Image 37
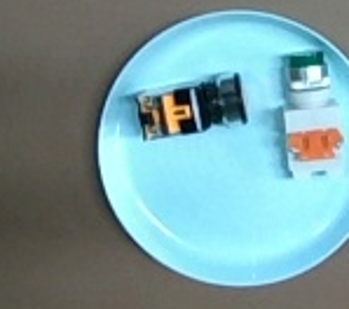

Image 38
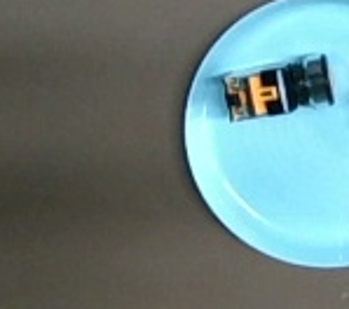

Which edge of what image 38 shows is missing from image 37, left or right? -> left
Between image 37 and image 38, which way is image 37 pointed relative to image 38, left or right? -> right
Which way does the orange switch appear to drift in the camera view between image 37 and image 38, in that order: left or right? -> right
